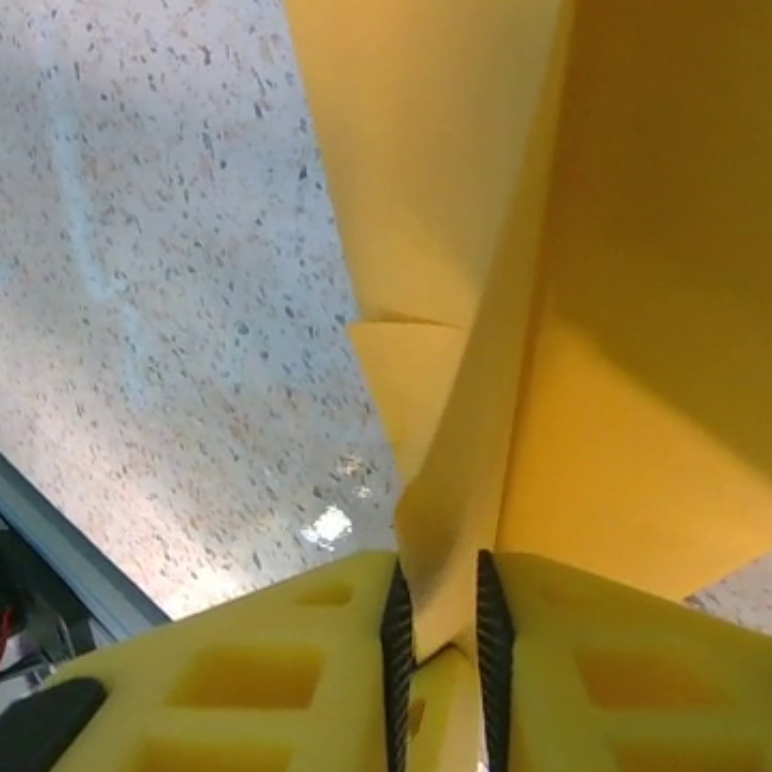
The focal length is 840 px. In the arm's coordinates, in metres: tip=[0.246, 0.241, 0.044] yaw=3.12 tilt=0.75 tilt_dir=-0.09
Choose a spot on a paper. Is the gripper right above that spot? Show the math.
Paper: pixel (708, 185)
Going straight down, the gripper lands at: (615, 453)
Gap right in the picture ≈ 0.009 m
Gap up in the picture ≈ 0.041 m
Picture right, in the arm's axes = (cos(yaw), sin(yaw)) = (cos(3.12), sin(3.12)) = (-1.000, 0.022)
Picture up, in the arm's axes = (-sin(yaw), cos(yaw)) = (-0.022, -1.000)
Move = gap right * picture right + gap up * picture up = 0.009 * (-1.000, 0.022) + 0.041 * (-0.022, -1.000) = (-0.010, -0.041) m
Target = tip + move = (0.246, 0.241) + (-0.010, -0.041) = (0.236, 0.200) m
Distance to move = sqrt((-0.010)^2 + (-0.041)^2) = 0.042 m
Lined up (within 0.02 m)? 0.042 >= 0.02, so no
